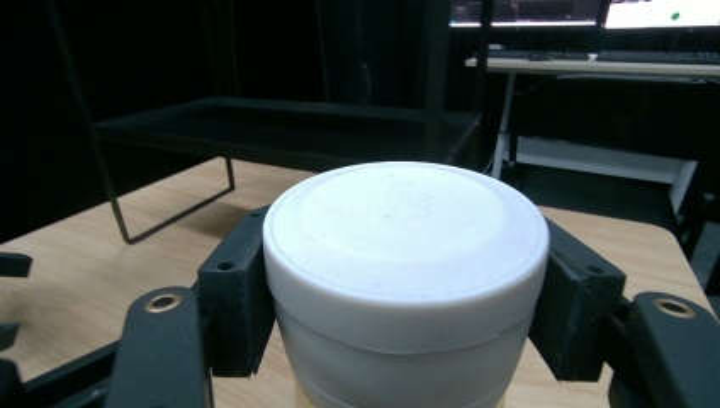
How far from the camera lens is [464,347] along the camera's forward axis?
0.060 metres

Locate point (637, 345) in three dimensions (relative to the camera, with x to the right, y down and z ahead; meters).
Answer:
(0.044, 0.023, 0.058)

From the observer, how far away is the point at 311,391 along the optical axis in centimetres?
7.4

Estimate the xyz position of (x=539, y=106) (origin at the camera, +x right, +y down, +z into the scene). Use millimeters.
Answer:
(364, -197, 744)

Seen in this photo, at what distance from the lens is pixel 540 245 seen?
0.224 ft

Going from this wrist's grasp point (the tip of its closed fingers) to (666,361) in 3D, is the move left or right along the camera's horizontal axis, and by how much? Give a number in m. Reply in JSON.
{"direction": "right", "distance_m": 0.034}

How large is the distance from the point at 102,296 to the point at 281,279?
0.344 m

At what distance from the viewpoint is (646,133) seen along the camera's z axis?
2.283 ft

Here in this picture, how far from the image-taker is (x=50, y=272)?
14.14 inches

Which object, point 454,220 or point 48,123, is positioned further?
point 48,123

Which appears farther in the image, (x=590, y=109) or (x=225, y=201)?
(x=590, y=109)

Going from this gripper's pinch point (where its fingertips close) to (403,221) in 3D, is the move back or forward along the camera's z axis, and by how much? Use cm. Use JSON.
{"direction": "back", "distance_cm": 3.8}

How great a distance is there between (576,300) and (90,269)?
42.9 cm

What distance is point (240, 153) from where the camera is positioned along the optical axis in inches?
11.31

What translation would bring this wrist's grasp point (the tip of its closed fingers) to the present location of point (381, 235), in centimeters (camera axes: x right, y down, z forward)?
(-0.5, 0.0, -4.2)

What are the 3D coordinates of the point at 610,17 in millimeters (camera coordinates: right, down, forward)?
(1024, -757, 1493)

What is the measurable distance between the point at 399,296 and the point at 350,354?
1.4 centimetres

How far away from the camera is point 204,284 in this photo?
69mm

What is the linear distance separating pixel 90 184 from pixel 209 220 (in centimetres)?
75.2

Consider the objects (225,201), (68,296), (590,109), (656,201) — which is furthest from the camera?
(656,201)

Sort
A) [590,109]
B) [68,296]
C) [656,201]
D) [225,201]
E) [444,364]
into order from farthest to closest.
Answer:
[656,201] → [590,109] → [225,201] → [68,296] → [444,364]

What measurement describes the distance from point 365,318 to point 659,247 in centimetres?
45.6

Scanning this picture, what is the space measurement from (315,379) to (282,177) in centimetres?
52.4

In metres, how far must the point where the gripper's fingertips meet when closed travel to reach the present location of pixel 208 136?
0.249

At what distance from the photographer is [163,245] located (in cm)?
40.4

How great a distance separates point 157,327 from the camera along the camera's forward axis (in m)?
0.059

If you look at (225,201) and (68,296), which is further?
(225,201)
